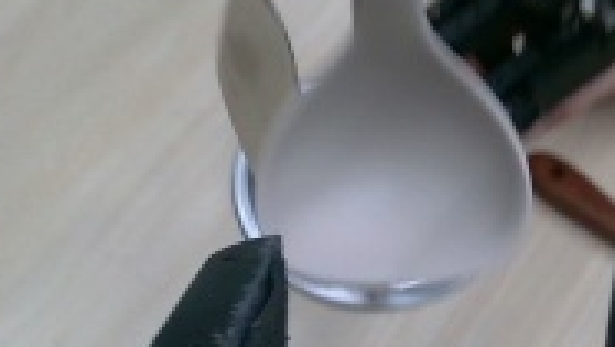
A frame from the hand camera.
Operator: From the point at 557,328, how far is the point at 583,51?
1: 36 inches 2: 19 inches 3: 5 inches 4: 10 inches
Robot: 3
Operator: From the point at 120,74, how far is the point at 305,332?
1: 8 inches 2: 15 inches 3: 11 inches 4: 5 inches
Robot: 1
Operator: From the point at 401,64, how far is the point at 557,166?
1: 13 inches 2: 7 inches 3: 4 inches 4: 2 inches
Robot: 2
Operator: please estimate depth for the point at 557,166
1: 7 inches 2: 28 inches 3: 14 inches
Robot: 3
